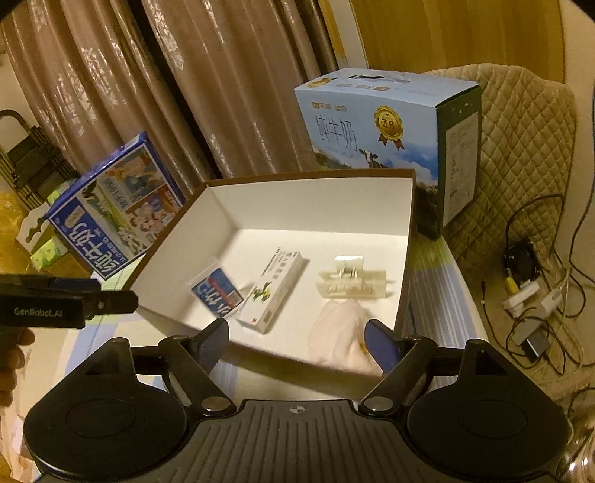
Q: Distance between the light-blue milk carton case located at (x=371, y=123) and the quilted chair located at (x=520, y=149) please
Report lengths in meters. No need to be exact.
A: Around 0.39 m.
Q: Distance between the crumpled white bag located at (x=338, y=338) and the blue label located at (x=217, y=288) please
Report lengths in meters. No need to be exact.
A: Around 0.17 m.
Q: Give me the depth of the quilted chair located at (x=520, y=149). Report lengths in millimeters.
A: Around 413 mm.
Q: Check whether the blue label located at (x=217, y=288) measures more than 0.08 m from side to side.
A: No.
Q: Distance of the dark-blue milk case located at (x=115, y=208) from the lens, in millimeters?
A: Around 489 mm.
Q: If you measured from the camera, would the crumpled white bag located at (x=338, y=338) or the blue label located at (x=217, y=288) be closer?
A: The crumpled white bag.
